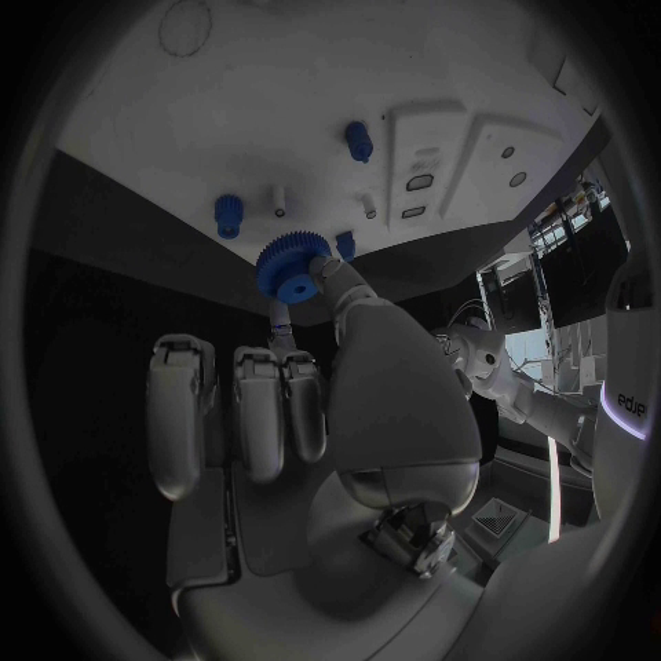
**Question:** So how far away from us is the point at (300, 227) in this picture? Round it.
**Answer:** 17 cm

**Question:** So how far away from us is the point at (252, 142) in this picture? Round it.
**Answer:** 8 cm

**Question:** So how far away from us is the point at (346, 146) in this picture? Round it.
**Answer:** 10 cm

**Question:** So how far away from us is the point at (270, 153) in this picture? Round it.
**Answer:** 9 cm

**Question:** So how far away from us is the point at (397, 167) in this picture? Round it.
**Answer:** 11 cm

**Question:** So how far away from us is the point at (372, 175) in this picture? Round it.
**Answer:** 12 cm

